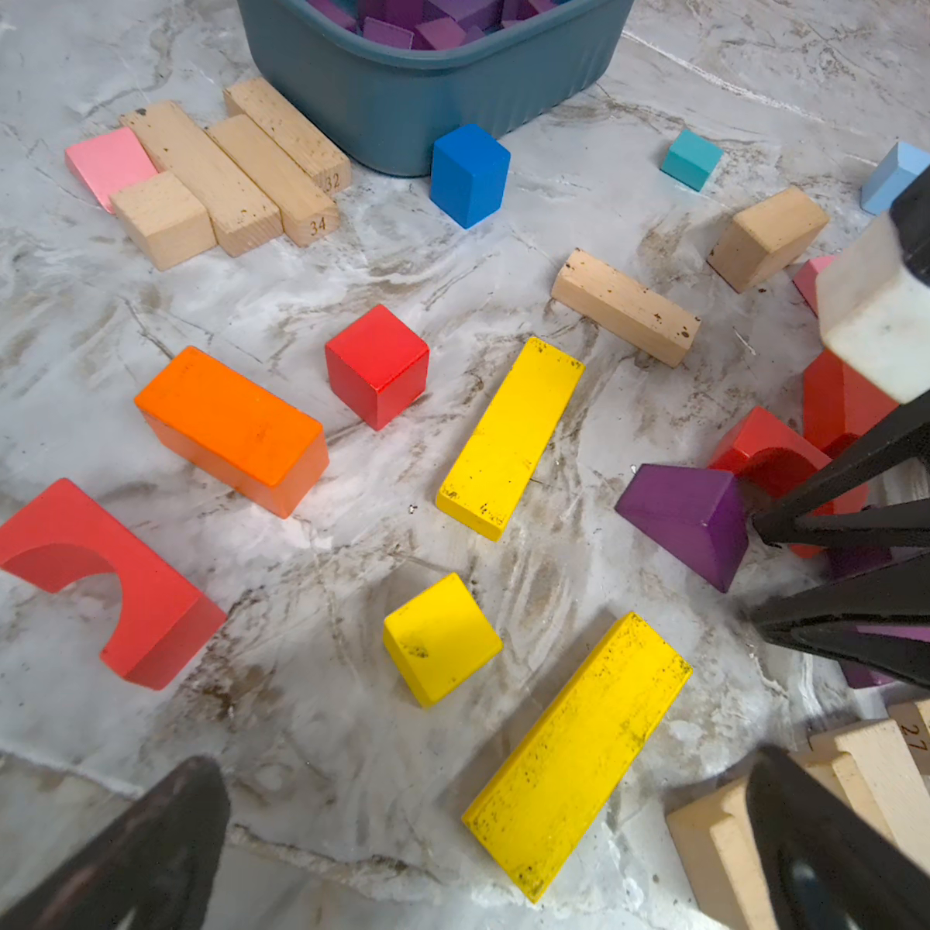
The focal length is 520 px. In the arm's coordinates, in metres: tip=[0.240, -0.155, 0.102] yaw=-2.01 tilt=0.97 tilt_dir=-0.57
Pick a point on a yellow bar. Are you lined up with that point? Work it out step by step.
Yellow bar: pixel (529, 818)
Where the gripper would land, going straight down: (438, 777)
Offset right in the picture: about 0.027 m
Offset up in the picture: about -0.011 m
Picture right, in the arm's axes = (cos(yaw), sin(yaw)) = (cos(-2.01), sin(-2.01)) = (-0.425, -0.905)
Picture up, in the arm's axes = (-sin(yaw), cos(yaw)) = (0.905, -0.425)
Move = offset right * picture right + offset up * picture up = 0.027 * (-0.425, -0.905) + (-0.011) * (0.905, -0.425) = (-0.021, -0.020) m
Goal = tip + move = (0.240, -0.155) + (-0.021, -0.020) = (0.219, -0.175) m
Length of the move = sqrt((-0.021)^2 + (-0.020)^2) = 0.029 m
Lined up (within 0.02 m)? 0.029 >= 0.02, so no
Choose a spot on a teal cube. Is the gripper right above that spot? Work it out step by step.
Teal cube: pixel (694, 156)
Where the gripper would land, going straight down: (438, 777)
Offset right in the picture: about 0.142 m
Offset up in the picture: about 0.312 m
Picture right, in the arm's axes = (cos(yaw), sin(yaw)) = (cos(-2.01), sin(-2.01)) = (-0.425, -0.905)
Picture up, in the arm's axes = (-sin(yaw), cos(yaw)) = (0.905, -0.425)
Move = offset right * picture right + offset up * picture up = 0.142 * (-0.425, -0.905) + 0.312 * (0.905, -0.425) = (0.222, -0.261) m
Goal = tip + move = (0.240, -0.155) + (0.222, -0.261) = (0.462, -0.416) m
Length of the move = sqrt(0.222^2 + (-0.261)^2) = 0.343 m
Lined up (within 0.02 m)? 0.343 >= 0.02, so no
